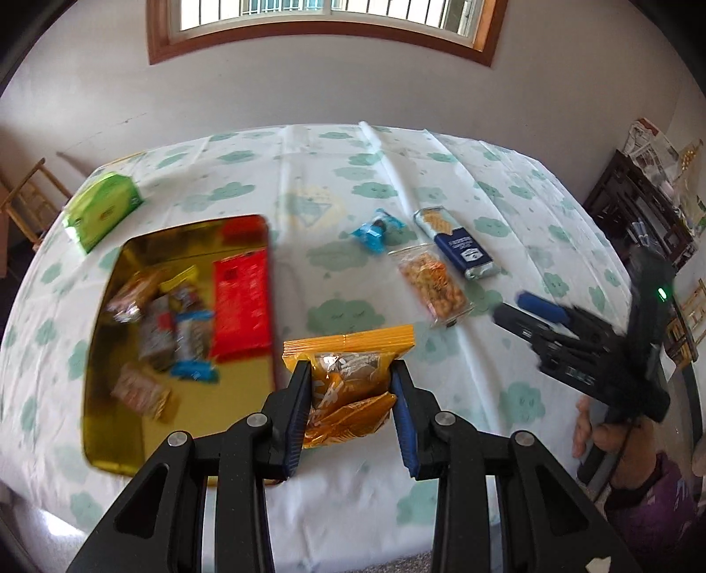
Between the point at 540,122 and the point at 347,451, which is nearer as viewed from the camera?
the point at 347,451

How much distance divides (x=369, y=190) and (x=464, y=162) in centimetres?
26.6

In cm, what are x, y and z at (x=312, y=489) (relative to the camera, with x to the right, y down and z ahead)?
(-3.0, 14.3, 16.7)

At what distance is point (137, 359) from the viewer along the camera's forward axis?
0.201 metres

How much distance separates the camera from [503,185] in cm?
45.4

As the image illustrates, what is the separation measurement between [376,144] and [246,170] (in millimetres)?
238

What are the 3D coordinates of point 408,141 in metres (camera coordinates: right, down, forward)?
(0.120, -0.336, 0.500)

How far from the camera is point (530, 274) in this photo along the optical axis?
31.8 cm

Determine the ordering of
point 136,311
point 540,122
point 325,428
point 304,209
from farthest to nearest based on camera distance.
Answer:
point 540,122, point 304,209, point 136,311, point 325,428

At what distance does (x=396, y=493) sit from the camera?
0.558 ft

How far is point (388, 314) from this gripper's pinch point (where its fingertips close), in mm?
137

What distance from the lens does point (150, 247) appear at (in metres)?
0.238

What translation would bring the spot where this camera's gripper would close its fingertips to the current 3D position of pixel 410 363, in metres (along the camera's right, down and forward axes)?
(0.052, 0.023, 0.104)

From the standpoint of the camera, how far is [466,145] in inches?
21.58

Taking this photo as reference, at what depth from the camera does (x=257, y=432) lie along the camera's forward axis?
71 millimetres

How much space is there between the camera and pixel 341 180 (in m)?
0.382

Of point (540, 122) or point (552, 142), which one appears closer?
point (540, 122)

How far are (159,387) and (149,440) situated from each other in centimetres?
5.5

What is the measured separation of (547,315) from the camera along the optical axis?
0.220 metres

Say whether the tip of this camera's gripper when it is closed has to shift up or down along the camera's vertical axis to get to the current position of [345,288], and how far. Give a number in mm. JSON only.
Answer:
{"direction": "up", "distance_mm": 46}

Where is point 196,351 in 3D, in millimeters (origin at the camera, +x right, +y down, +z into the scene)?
(-131, 44, 199)

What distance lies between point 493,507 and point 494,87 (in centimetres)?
157.6

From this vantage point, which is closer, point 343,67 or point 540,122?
point 343,67

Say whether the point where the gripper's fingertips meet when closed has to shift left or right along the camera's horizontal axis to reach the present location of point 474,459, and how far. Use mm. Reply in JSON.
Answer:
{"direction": "right", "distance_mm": 33}

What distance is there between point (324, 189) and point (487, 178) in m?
0.339

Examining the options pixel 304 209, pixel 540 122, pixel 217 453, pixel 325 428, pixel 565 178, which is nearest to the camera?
pixel 217 453

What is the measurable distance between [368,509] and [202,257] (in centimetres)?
29.8
